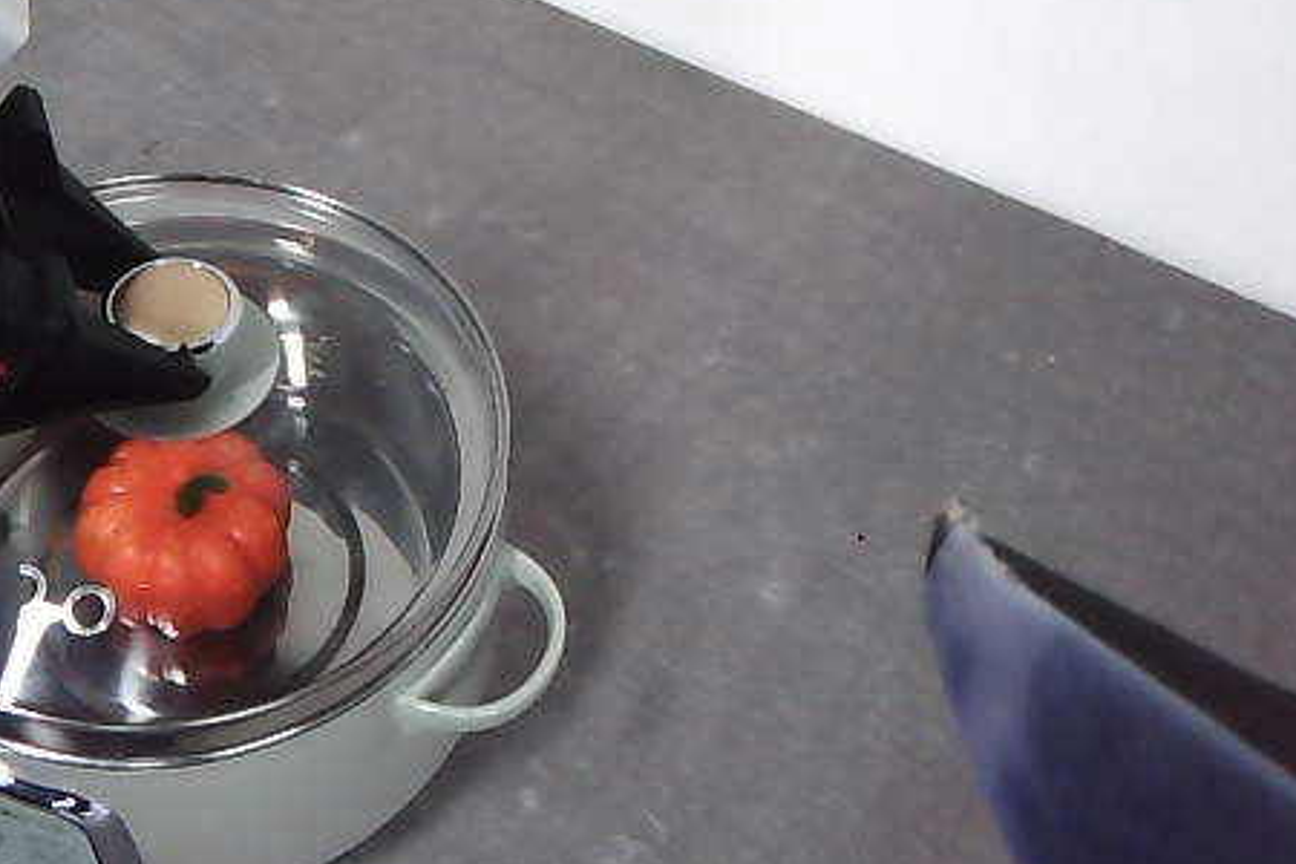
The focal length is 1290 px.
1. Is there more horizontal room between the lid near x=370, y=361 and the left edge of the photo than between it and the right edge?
no
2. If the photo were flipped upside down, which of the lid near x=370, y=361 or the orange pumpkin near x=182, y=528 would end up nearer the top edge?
the orange pumpkin
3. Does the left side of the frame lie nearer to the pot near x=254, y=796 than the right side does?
yes
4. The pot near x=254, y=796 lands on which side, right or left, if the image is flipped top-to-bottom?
left
